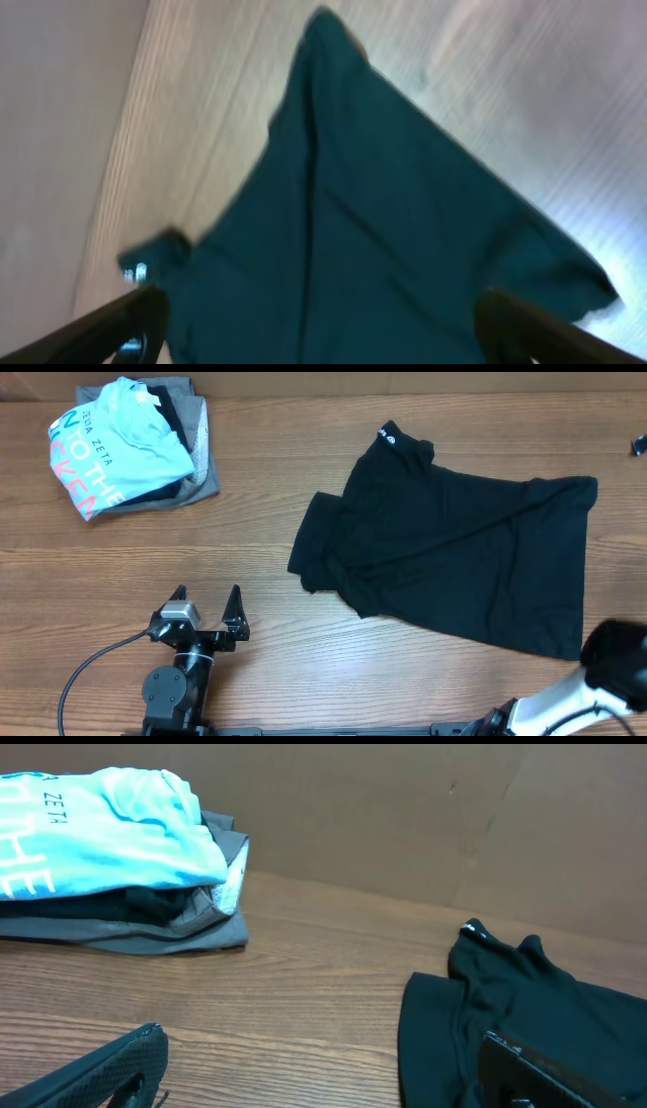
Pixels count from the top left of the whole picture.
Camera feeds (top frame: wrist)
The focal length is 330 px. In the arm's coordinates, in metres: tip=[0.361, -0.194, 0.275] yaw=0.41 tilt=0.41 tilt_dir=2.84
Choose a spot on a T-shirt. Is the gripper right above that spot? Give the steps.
T-shirt: pixel (374, 223)
Going straight down, the gripper lands at: (402, 172)
Gap right in the picture ≈ -0.030 m
Gap up in the picture ≈ -0.061 m
Picture right, in the arm's axes = (cos(yaw), sin(yaw)) = (cos(0.41), sin(0.41)) = (0.917, 0.399)
Picture up, in the arm's axes = (-sin(yaw), cos(yaw)) = (-0.399, 0.917)
Move = gap right · picture right + gap up · picture up = -0.030 · (0.917, 0.399) + (-0.061) · (-0.399, 0.917) = (-0.003, -0.068) m
Goal = tip + move = (0.361, -0.194) + (-0.003, -0.068) = (0.358, -0.262) m
Length of the move = √((-0.003)² + (-0.068)²) = 0.068 m
Lined up (within 0.02 m)? 0.068 ≥ 0.02, so no
